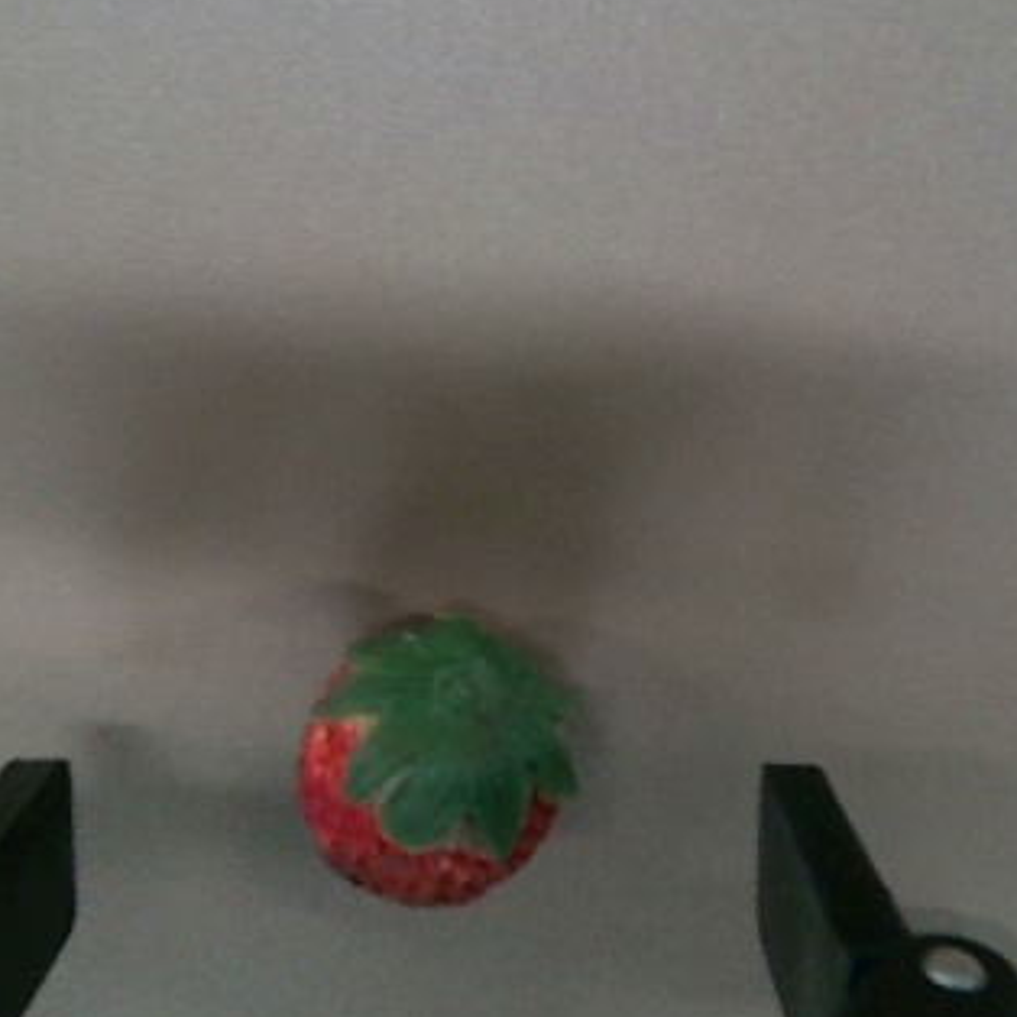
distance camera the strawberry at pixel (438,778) Its depth is about 139 millimetres.
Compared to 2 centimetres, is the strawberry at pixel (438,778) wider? Yes.
